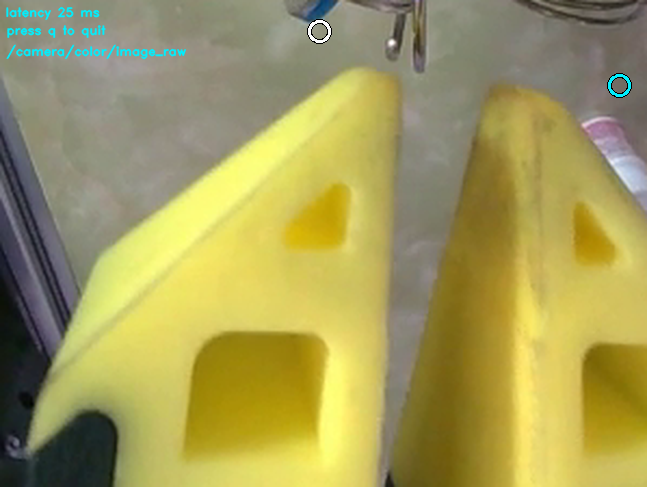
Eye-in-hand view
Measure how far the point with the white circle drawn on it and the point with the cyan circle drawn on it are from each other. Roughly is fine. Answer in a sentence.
Measured in 3D, the distance from the point with the white circle drawn on it to the point with the cyan circle drawn on it is 14 centimetres.

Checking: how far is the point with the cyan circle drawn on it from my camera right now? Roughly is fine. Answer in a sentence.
Relative to the camera, the point with the cyan circle drawn on it sits at a depth of 38 centimetres.

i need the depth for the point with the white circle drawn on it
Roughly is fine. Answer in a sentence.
The point with the white circle drawn on it sits 34 centimetres from the camera.

